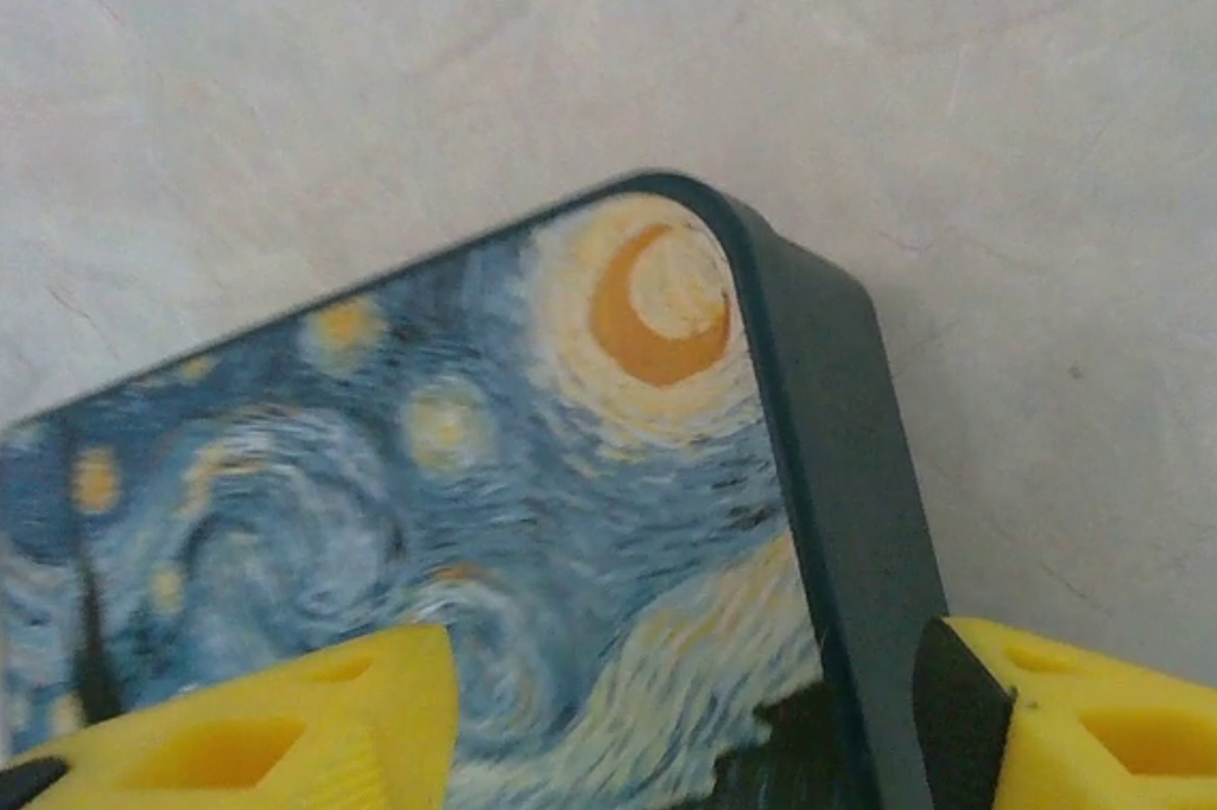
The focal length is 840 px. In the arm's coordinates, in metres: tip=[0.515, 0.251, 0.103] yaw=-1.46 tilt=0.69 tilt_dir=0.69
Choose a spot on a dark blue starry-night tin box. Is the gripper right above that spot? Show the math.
Dark blue starry-night tin box: at (593, 441)
Going straight down, the gripper lands at: (702, 655)
Gap right in the picture ≈ -0.014 m
Gap up in the picture ≈ 0.025 m
Picture right, in the arm's axes = (cos(yaw), sin(yaw)) = (cos(-1.46), sin(-1.46)) = (0.111, -0.994)
Picture up, in the arm's axes = (-sin(yaw), cos(yaw)) = (0.994, 0.111)
Move = gap right * picture right + gap up * picture up = -0.014 * (0.111, -0.994) + 0.025 * (0.994, 0.111) = (0.023, 0.017) m
New position = tip + move = (0.515, 0.251) + (0.023, 0.017) = (0.538, 0.268) m
Distance to move = sqrt(0.023^2 + 0.017^2) = 0.029 m
Lined up (within 0.02 m)? 0.029 >= 0.02, so no
